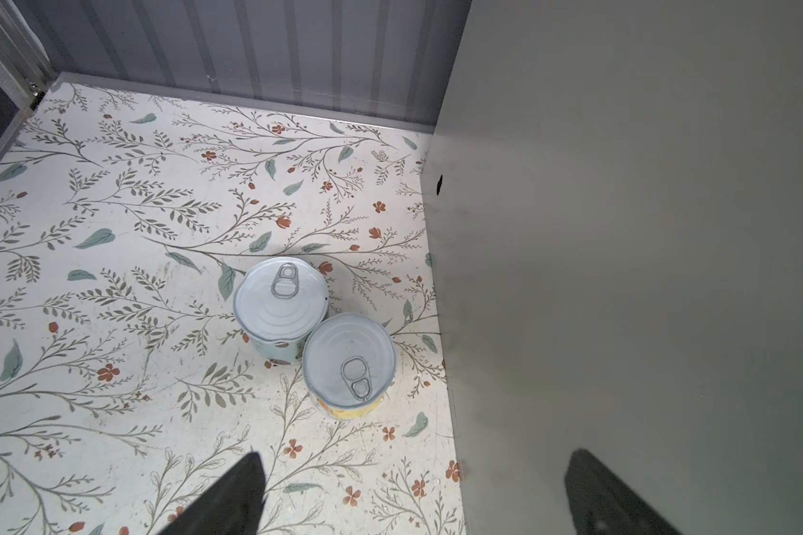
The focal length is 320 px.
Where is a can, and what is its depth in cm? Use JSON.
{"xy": [350, 354], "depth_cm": 26.3}
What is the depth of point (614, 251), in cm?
13.4
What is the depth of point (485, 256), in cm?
25.4
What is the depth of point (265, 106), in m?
0.450
